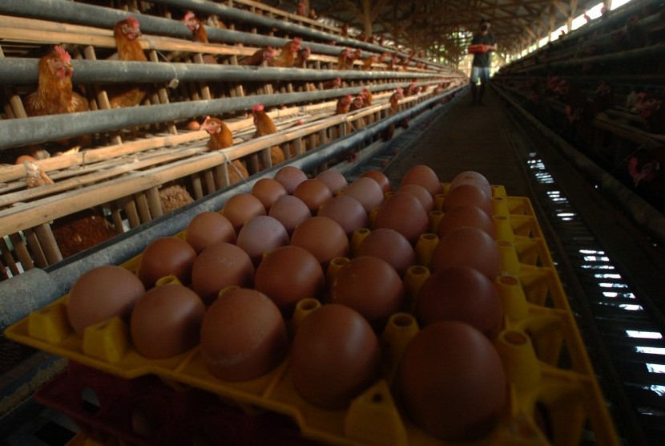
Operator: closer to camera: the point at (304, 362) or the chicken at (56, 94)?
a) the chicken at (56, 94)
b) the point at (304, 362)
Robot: b) the point at (304, 362)
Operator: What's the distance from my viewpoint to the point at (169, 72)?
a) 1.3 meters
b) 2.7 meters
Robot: a) 1.3 meters
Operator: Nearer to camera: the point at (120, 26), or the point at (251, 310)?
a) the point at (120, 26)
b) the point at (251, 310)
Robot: b) the point at (251, 310)
